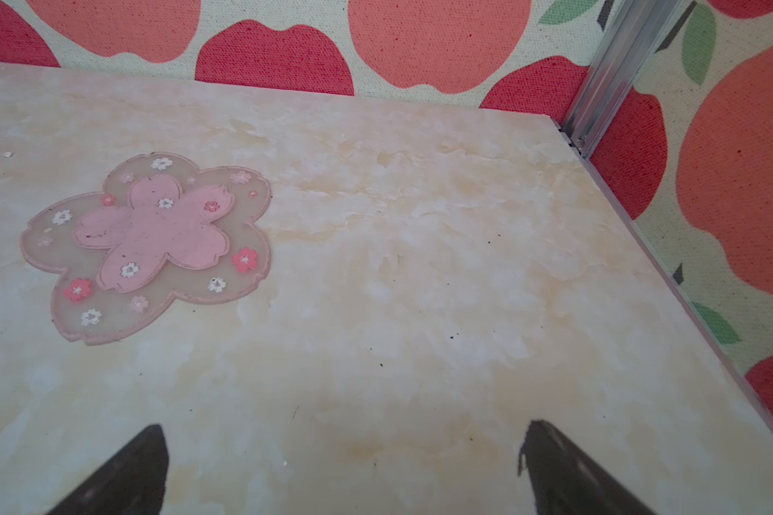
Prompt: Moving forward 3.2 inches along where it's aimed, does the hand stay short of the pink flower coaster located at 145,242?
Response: yes

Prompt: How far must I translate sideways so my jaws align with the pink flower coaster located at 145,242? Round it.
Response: Looks like 0.13 metres left.

